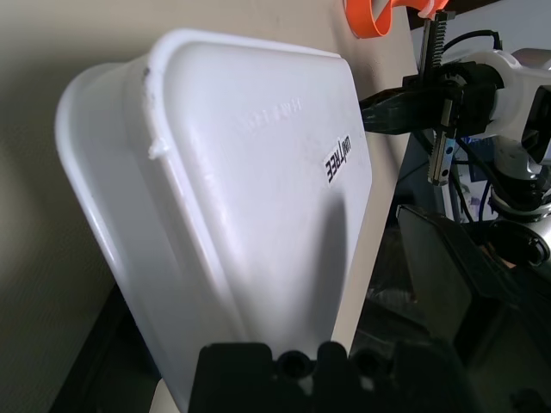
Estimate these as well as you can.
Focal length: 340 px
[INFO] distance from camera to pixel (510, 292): 7.5 centimeters
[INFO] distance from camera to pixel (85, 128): 6.8 centimeters
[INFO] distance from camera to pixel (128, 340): 7.8 centimeters
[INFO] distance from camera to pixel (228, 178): 7.3 centimeters
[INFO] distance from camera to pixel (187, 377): 8.1 centimeters
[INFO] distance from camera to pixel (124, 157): 6.7 centimeters
